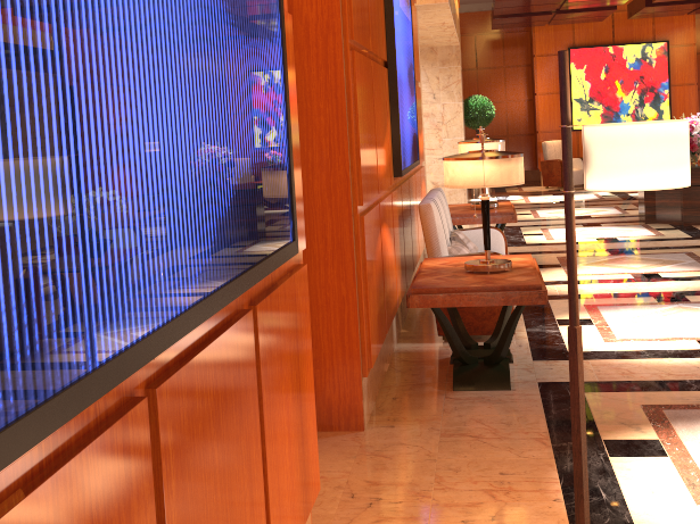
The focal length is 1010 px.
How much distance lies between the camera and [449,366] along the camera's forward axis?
6163mm

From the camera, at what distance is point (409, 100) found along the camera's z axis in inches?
302

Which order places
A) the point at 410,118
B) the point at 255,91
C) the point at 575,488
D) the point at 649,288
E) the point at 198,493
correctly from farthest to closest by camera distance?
1. the point at 649,288
2. the point at 410,118
3. the point at 575,488
4. the point at 255,91
5. the point at 198,493

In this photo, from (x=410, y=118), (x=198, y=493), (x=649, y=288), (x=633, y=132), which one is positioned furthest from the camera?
(x=649, y=288)

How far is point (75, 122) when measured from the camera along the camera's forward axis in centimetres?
129

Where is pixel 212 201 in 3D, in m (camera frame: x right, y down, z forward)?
(-0.27, -0.12, 1.95)

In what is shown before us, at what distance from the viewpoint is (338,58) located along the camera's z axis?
4.72 m

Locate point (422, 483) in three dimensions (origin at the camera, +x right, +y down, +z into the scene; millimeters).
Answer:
(295, 904, 4206)

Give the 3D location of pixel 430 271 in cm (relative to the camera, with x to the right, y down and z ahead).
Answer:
(47, 5, 596)

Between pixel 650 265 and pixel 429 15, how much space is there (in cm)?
404

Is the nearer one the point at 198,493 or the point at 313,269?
the point at 198,493

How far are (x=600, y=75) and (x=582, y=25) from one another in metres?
1.11

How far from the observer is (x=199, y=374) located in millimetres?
2011

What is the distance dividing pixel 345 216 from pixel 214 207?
2.87 metres

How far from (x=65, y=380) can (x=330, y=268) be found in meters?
3.63

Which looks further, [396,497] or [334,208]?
[334,208]

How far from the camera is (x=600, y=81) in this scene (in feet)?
68.7

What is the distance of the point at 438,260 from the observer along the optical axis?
638 cm

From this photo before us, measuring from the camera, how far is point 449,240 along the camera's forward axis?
7355 millimetres

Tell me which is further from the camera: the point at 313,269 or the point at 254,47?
the point at 313,269

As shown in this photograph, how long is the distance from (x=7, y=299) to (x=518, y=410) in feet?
14.2

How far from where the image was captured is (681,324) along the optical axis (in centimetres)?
703

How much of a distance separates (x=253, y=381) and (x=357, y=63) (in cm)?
276
